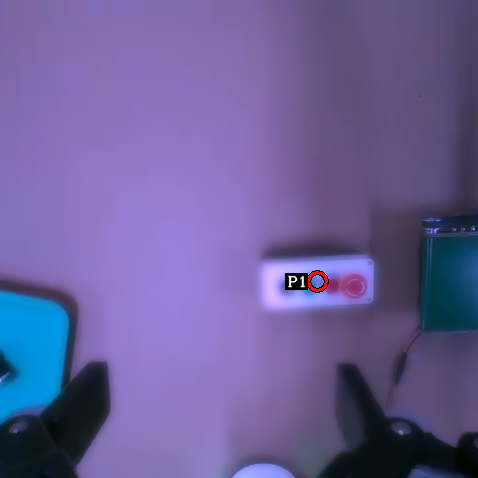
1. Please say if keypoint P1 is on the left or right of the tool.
Right.
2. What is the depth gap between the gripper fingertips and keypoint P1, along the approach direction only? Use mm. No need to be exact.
~427 mm.
